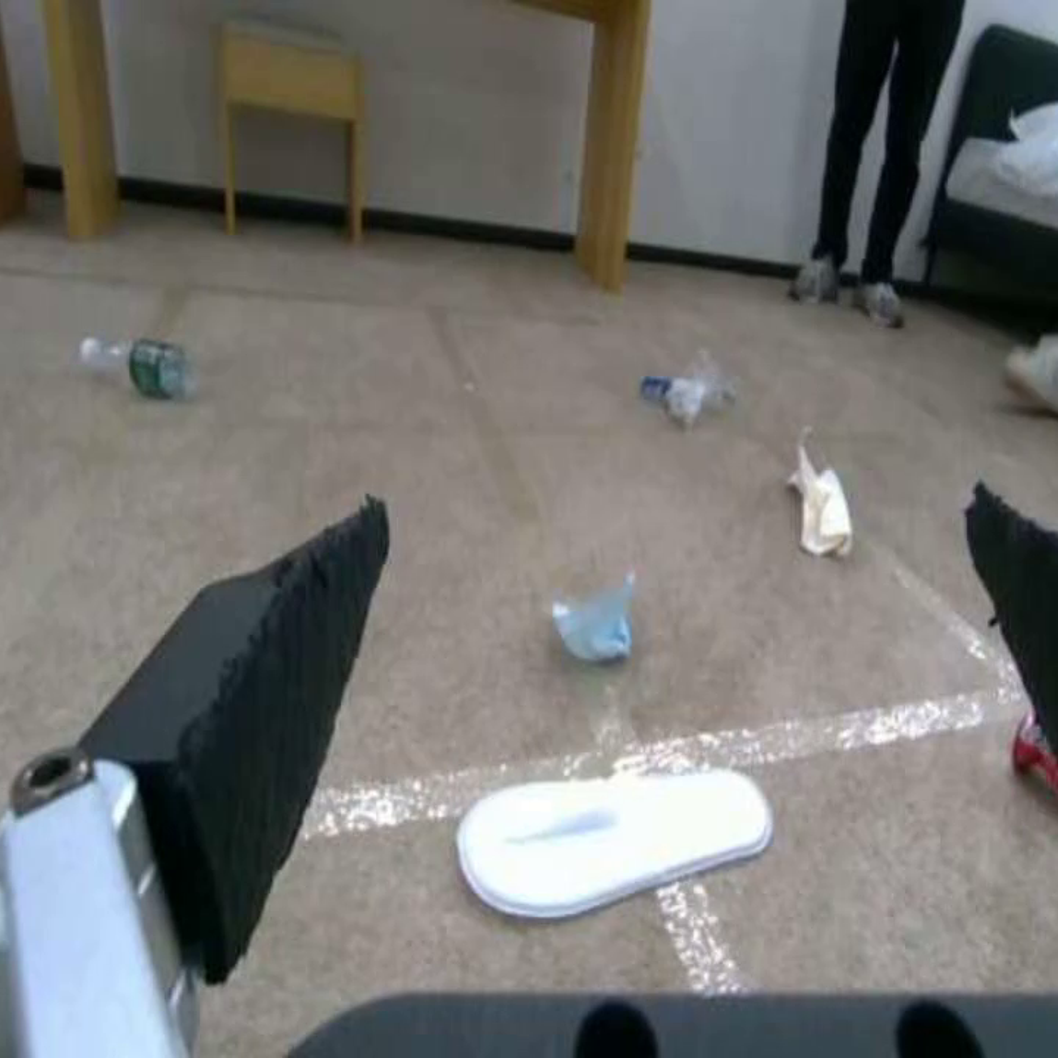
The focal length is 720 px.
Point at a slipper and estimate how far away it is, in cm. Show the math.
Pixel: (551, 850)
Edge pixels: (460, 858), (770, 832)
Span in pixels = sqrt((770 - 460)^2 + (858 - 832)^2) = 311 px
Real span ≈ 26.7 cm
Distance from the camera = focal length * real span / span in pixels = 720 * 26.7 / 311 = 61.8 cm
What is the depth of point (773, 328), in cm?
215.5
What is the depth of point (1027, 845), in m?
0.674
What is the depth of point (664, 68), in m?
2.434
